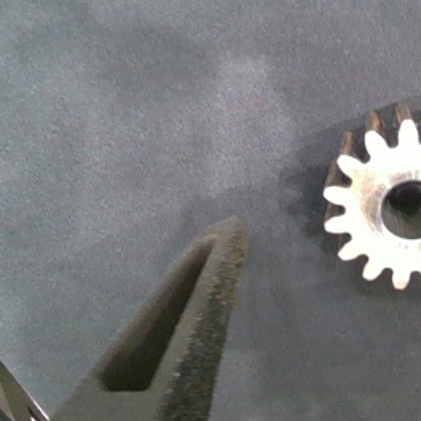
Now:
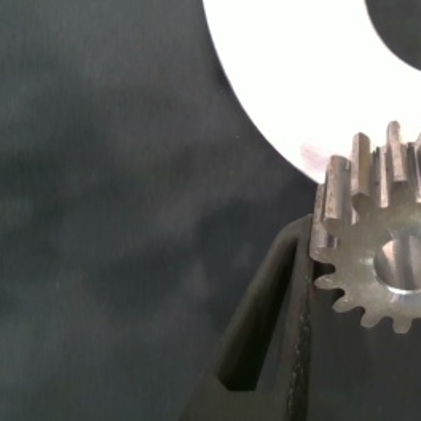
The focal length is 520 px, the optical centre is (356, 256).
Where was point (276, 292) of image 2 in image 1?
on the gripper
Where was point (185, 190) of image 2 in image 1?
out of view
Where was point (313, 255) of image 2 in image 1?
on the gripper
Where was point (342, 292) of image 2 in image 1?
on the gripper
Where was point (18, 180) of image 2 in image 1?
out of view
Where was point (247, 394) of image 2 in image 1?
on the gripper
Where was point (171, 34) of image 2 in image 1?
out of view
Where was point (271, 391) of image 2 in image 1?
on the gripper
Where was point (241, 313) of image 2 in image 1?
on the gripper
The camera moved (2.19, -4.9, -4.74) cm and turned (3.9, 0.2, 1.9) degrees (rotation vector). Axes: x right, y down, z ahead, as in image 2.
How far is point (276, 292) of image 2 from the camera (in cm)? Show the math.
In image 1: it moves with the camera, so can't triangulate
Estimated depth ≈ 9.7 cm
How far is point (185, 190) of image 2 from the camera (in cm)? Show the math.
In image 1: out of view, so can't triangulate
Estimated depth ≈ 17.0 cm
